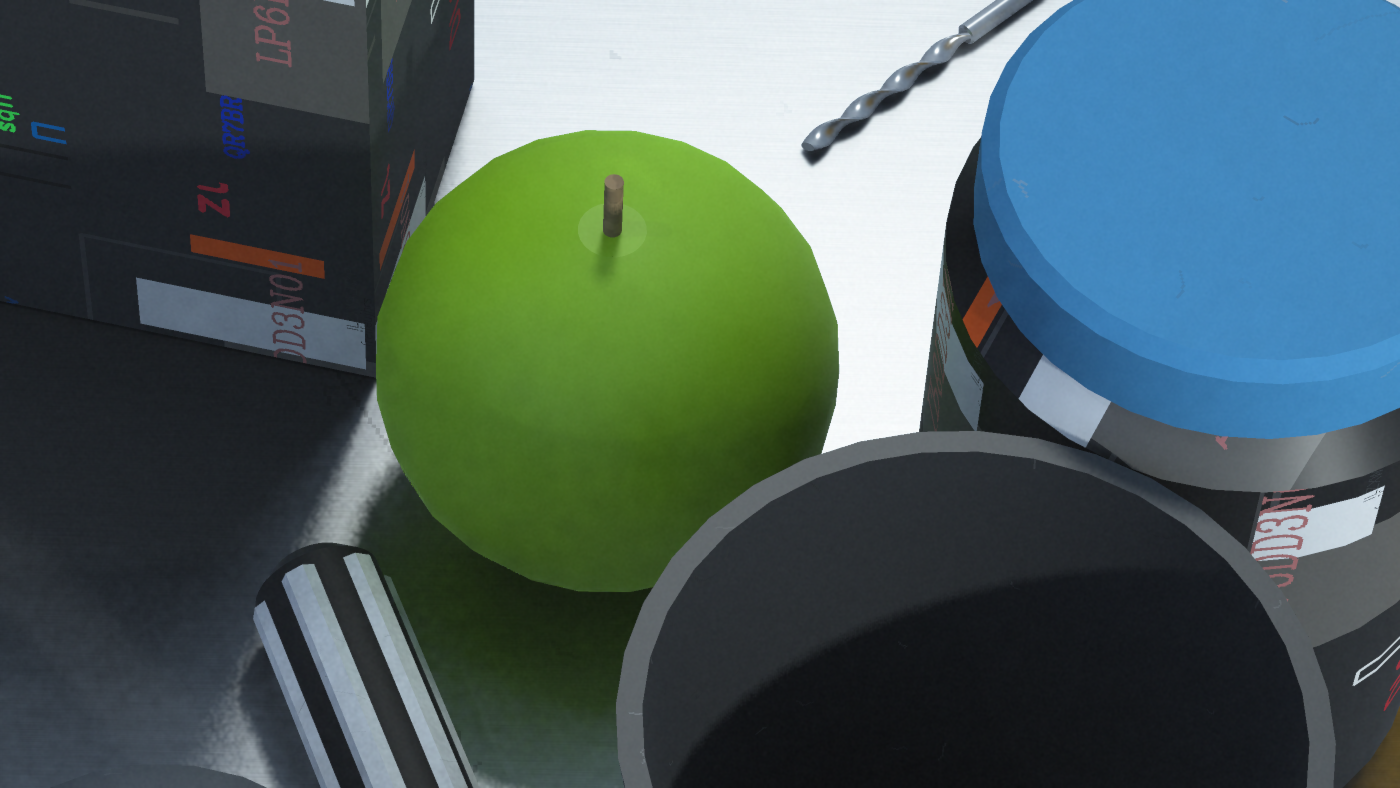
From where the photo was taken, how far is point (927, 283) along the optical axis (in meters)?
0.689

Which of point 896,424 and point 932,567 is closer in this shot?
point 932,567

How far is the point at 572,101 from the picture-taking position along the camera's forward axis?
0.707 meters

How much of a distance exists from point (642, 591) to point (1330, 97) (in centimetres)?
13.5

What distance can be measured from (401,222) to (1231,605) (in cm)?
16.3

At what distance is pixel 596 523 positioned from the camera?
62.0cm

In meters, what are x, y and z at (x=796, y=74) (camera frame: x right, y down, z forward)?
(0.015, -0.048, 0.712)

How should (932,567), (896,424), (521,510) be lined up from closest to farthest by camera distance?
1. (932,567)
2. (521,510)
3. (896,424)

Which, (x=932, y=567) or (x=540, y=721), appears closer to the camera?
(x=932, y=567)

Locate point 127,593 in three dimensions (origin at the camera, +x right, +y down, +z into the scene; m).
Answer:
(-0.079, 0.028, 0.653)

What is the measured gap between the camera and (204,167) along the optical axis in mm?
644

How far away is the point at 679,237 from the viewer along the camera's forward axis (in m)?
0.620

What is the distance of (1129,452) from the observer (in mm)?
563

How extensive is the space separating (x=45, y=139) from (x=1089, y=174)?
0.160m

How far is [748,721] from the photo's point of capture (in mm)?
578

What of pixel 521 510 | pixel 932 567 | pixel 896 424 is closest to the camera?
pixel 932 567

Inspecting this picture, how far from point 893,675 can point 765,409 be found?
50 millimetres

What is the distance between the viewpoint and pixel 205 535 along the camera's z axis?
65.9cm

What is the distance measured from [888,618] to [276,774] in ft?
0.333

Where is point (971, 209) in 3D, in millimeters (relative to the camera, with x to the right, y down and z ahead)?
(33, -23, 581)

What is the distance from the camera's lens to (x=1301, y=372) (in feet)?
1.801

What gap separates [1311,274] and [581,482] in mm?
109
